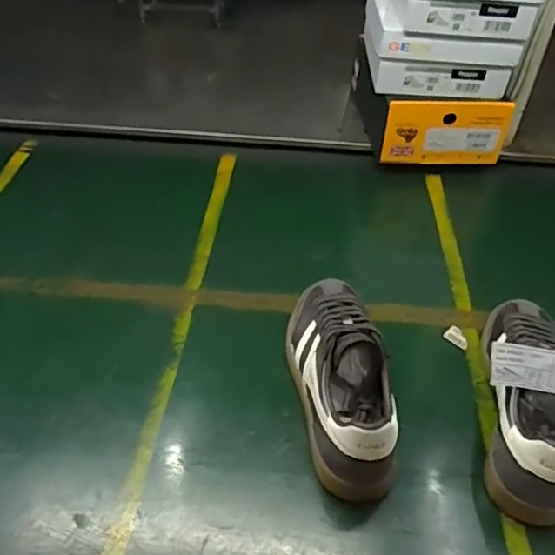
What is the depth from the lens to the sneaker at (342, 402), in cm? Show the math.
Edges: (316, 281), (372, 501)
True size across the line of sight ~ 23.6 cm
Size in pixels = sqrt((372 - 316)**2 + (501 - 281)**2) = 227 px
Focal length ~ 560 px
Depth = focal length * true size / size in pixels = 560 * 23.6 / 227 = 58.2 cm
